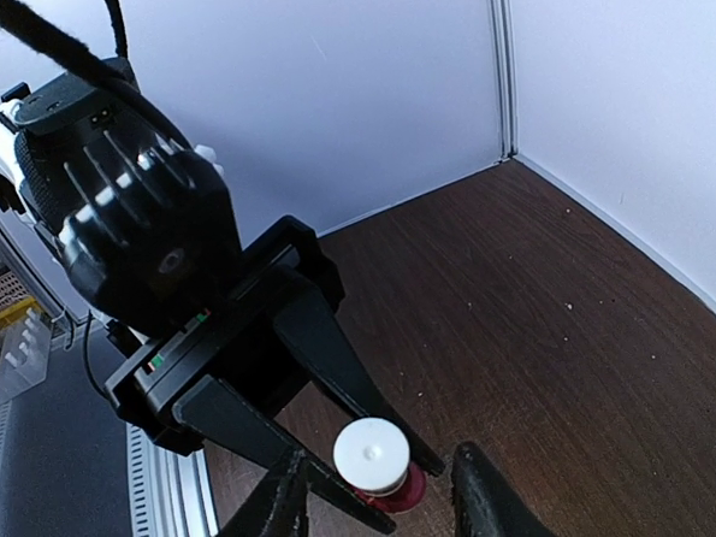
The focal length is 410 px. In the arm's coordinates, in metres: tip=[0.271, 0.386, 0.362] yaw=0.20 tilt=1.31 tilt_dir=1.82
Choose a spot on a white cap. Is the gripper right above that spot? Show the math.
White cap: pixel (372, 453)
Going straight down, the gripper lands at: (380, 464)
Offset right in the picture ≈ 0.004 m
Offset up in the picture ≈ -0.007 m (as if seen from straight overhead; perspective puts the point's pixel above the landing spot)
Picture right, in the arm's axes = (cos(yaw), sin(yaw)) = (cos(0.20), sin(0.20)) = (0.980, 0.199)
Picture up, in the arm's axes = (-sin(yaw), cos(yaw)) = (-0.199, 0.980)
Move = offset right × picture right + offset up × picture up = 0.004 × (0.980, 0.199) + (-0.007) × (-0.199, 0.980) = (0.005, -0.006) m
New position = tip + move = (0.271, 0.386) + (0.005, -0.006) = (0.276, 0.380) m
Length of the move = √(0.005² + (-0.006)²) = 0.008 m
Lined up (within 0.02 m)? 0.008 < 0.02, so yes
